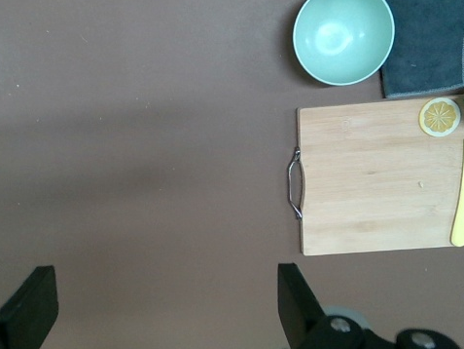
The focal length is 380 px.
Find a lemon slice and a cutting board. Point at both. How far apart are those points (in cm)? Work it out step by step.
Lemon slice: at (440, 114), depth ≈ 55.1 cm
Cutting board: at (381, 180), depth ≈ 57.4 cm
Difference across the image ≈ 12.6 cm
Depth difference = 57.4 − 55.1 = 2.3 cm
Straight-line distance = √(difference across the image² + depth difference²) = √(12.6² + 2.3²) = 12.8 cm
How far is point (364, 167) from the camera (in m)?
0.571
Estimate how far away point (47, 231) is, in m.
0.611
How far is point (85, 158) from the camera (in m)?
0.588
